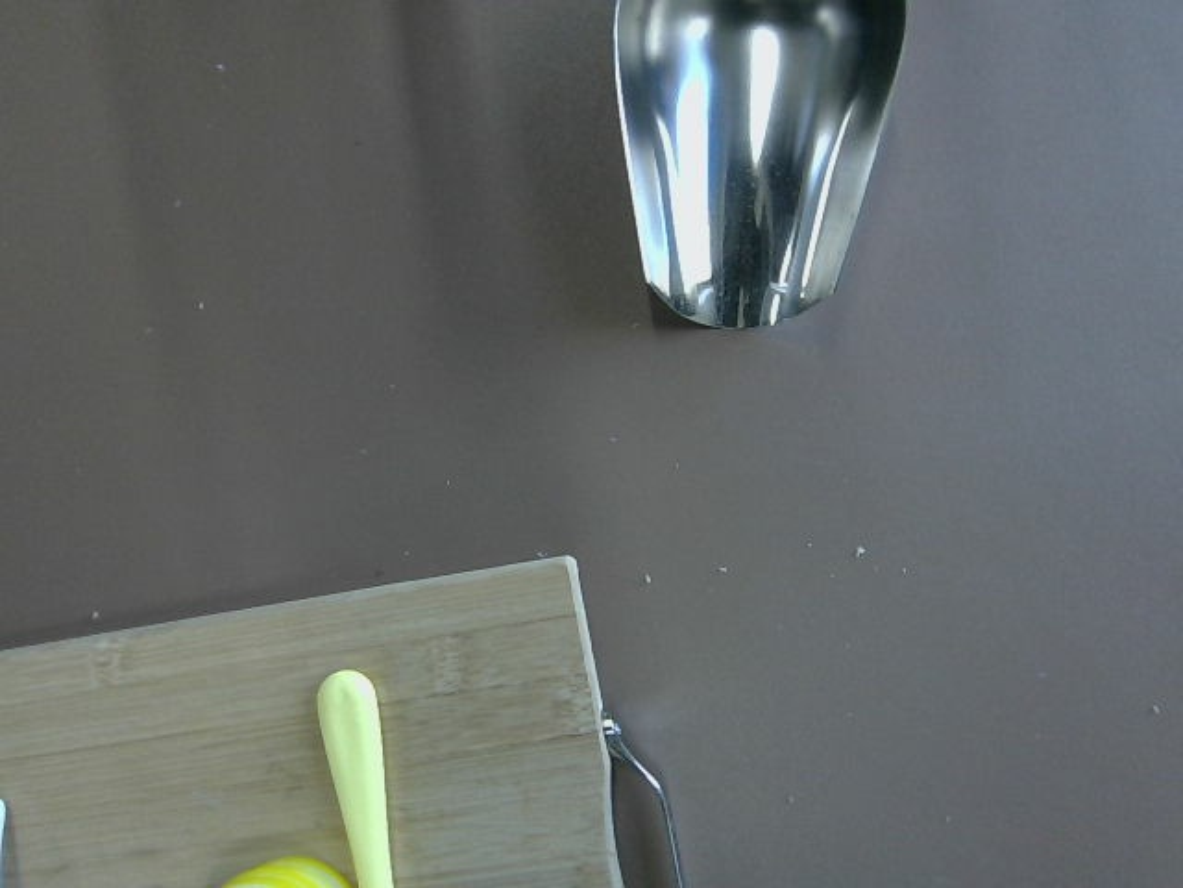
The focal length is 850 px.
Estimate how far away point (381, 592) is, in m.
0.325
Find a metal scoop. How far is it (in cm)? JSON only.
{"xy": [758, 150], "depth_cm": 30.7}
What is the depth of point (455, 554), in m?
0.337
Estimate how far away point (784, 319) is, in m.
0.318
